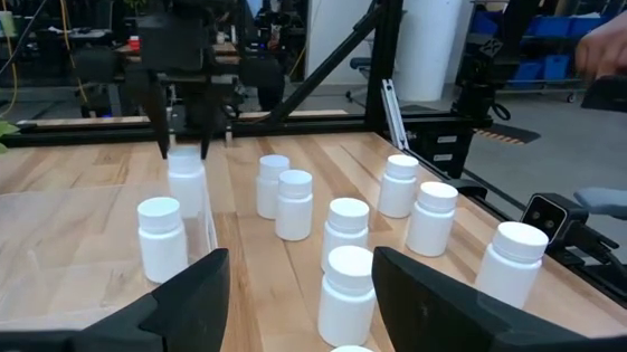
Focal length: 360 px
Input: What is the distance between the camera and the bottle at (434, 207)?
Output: Maybe 35.4 cm.
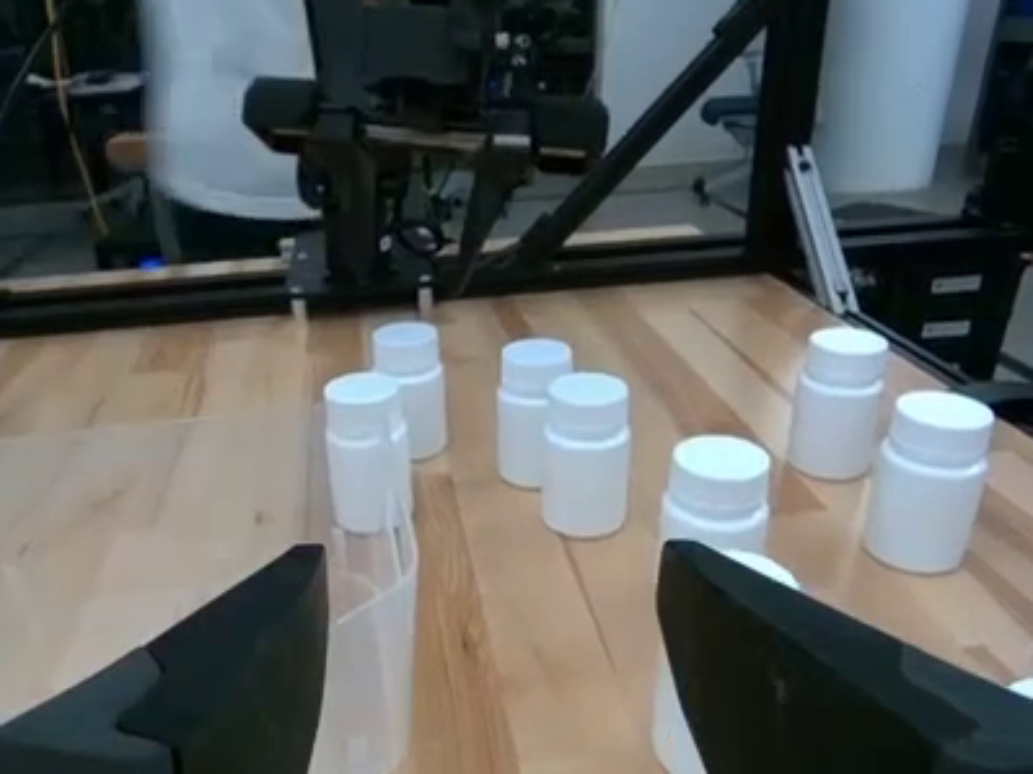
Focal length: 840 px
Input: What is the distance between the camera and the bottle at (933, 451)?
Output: Maybe 33.5 cm.
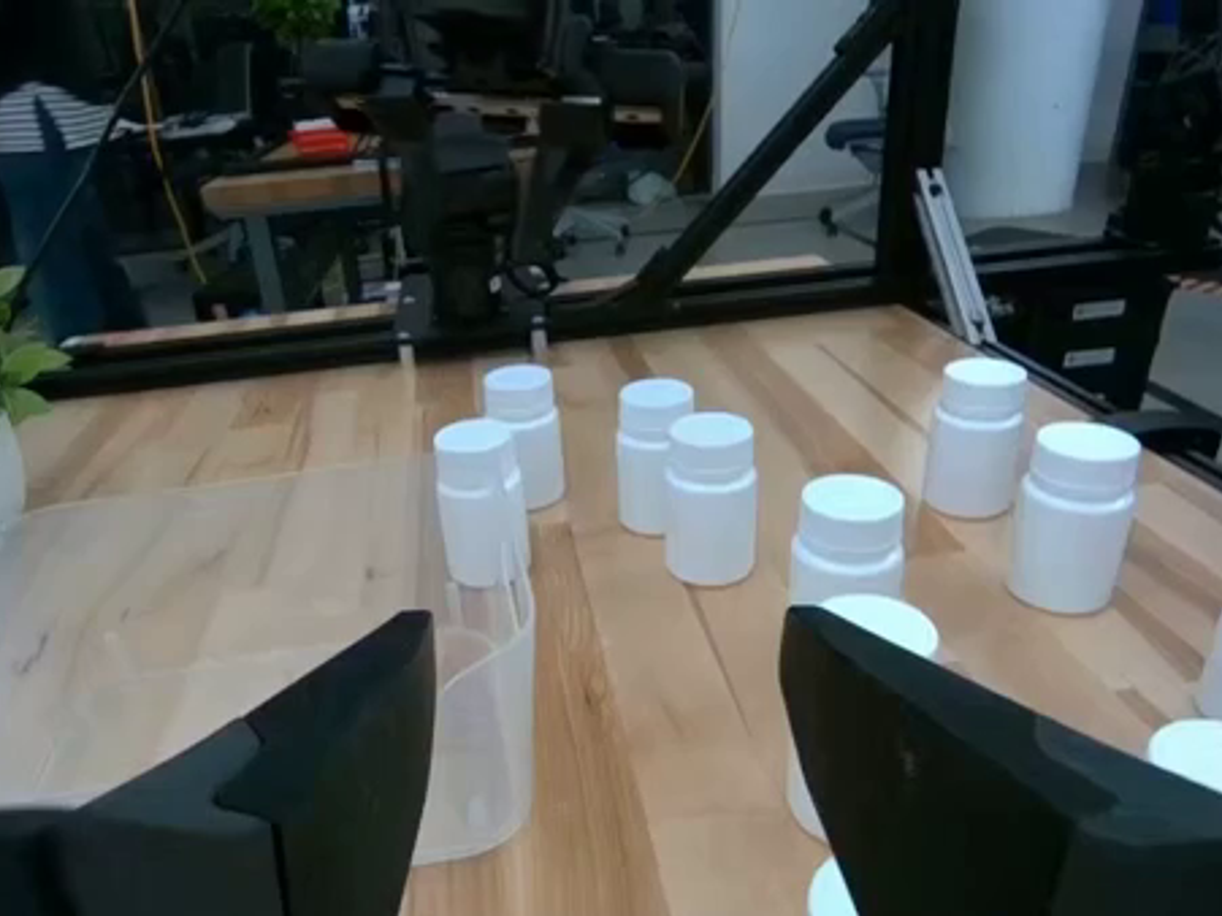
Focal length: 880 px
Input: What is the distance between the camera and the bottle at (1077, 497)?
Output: Maybe 33.3 cm.
